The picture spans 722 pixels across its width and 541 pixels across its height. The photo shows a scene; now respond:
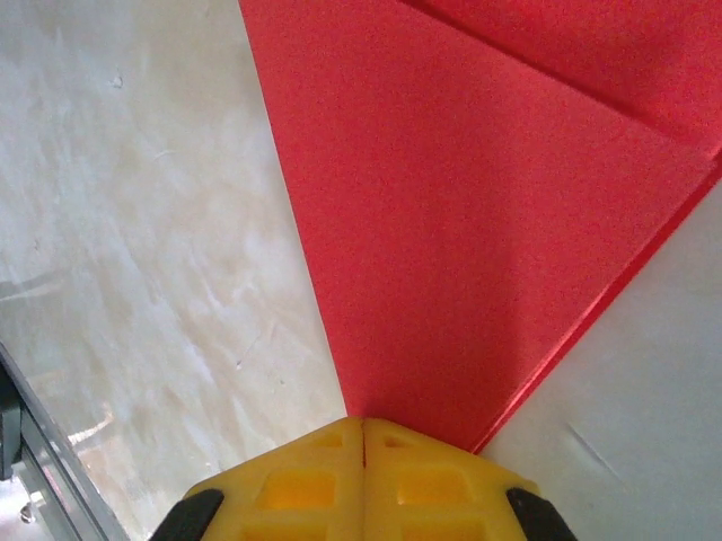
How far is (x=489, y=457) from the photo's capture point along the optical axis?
0.08m

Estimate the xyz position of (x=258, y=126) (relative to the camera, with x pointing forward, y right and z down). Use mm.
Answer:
(100, -23, -34)

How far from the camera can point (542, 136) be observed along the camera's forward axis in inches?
2.48

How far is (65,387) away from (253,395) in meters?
0.14

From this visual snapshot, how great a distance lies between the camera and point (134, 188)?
13.8 centimetres

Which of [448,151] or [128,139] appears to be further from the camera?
[128,139]

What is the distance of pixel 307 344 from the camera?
102mm

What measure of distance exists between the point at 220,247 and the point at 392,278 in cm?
5.5

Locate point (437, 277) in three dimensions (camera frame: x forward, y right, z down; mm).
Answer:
(77, 13, 0)

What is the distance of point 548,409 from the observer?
7.0cm

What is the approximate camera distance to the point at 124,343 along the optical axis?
0.16 metres

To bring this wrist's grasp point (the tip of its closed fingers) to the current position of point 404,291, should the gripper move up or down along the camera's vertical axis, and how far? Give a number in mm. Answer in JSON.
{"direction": "up", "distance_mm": 32}

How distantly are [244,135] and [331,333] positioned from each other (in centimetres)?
5.1

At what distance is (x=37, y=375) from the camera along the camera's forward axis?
0.23m

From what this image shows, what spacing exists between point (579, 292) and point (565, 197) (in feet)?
0.04

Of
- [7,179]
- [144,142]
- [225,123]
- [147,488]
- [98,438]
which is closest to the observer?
[225,123]

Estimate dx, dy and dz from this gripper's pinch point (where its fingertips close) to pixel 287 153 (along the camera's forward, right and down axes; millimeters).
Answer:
(2, -17, -61)

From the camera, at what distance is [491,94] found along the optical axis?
0.07m

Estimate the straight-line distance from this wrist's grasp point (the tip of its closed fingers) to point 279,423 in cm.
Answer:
2.9

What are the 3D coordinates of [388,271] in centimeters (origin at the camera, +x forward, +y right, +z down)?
(8.3, 0.5, -0.1)

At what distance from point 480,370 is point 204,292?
0.08m

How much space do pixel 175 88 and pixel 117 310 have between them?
0.08 metres

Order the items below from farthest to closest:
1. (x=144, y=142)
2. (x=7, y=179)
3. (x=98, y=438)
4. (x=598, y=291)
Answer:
(x=7, y=179) > (x=98, y=438) > (x=144, y=142) > (x=598, y=291)

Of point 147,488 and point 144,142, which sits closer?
point 144,142

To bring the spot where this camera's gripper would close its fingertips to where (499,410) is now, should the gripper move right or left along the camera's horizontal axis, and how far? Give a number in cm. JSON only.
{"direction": "right", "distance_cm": 2.3}

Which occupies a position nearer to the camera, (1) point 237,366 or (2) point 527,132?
(2) point 527,132

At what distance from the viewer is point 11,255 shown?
0.22 metres
